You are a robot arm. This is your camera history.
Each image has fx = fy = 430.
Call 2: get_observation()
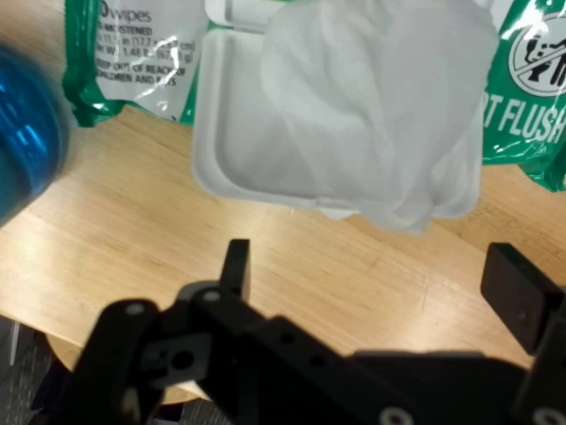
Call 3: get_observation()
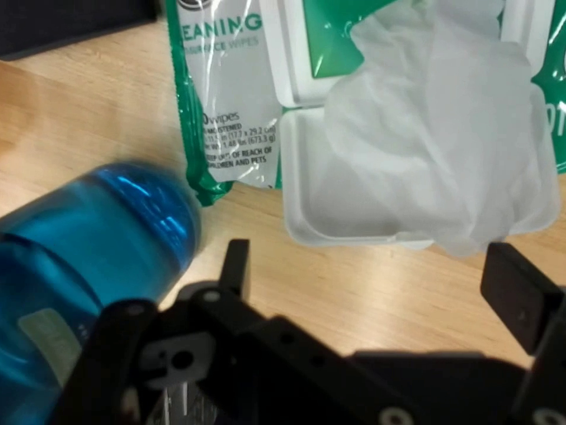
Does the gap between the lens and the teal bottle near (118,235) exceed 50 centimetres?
No.
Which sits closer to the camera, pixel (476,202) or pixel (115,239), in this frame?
Pixel (476,202).
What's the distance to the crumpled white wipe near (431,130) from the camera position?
15.9 centimetres.
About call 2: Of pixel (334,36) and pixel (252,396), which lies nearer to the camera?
Pixel (252,396).
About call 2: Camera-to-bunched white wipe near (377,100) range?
14.4 centimetres.
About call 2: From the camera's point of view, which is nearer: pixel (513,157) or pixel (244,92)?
Pixel (244,92).
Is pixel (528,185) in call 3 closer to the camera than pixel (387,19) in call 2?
No.
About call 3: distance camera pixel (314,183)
18.7 centimetres.
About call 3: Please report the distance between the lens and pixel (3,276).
17.0 centimetres.
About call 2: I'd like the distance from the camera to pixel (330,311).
28.4 centimetres.
